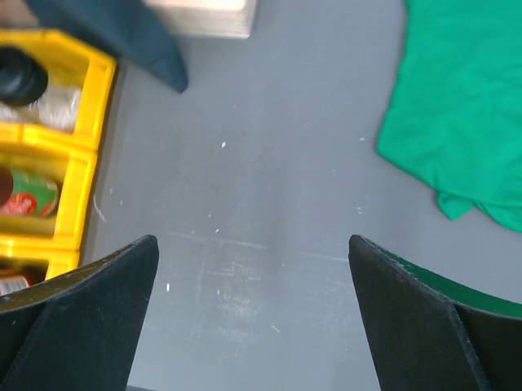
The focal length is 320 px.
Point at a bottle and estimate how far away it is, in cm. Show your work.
Position in the image: (28, 195)
Opposite edges: (28, 215), (29, 173)
Apparent size = √((29 - 28)² + (215 - 173)²) = 42 px
Real size ≈ 4.8 cm
Depth = focal length · real size / apparent size = 320 · 4.8 / 42 = 36.6 cm
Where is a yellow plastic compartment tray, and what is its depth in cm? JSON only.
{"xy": [73, 63], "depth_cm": 39.9}
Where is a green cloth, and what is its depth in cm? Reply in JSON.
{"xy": [452, 129], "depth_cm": 35.2}
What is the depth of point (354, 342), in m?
0.35
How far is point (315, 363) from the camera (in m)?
0.35
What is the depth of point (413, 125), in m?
0.36
